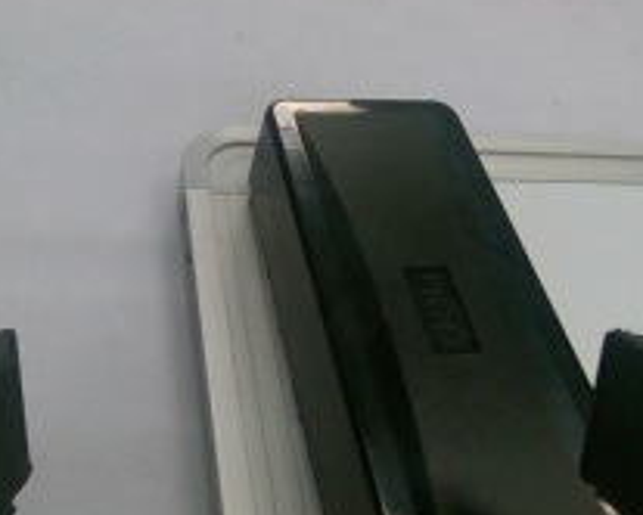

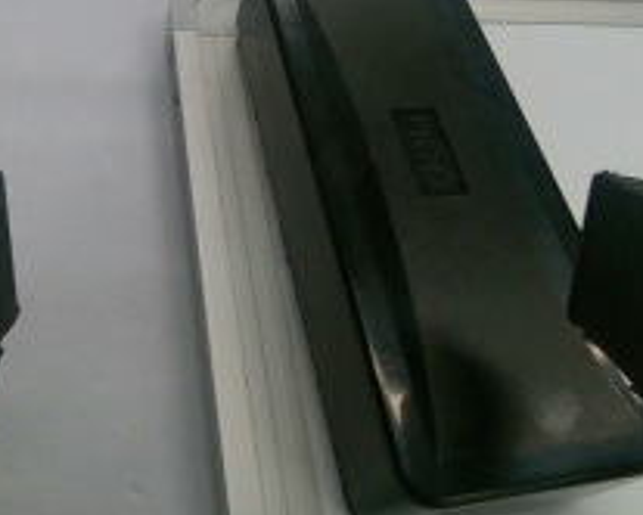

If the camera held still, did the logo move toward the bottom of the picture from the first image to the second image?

no

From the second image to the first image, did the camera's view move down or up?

up

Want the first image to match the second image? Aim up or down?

down

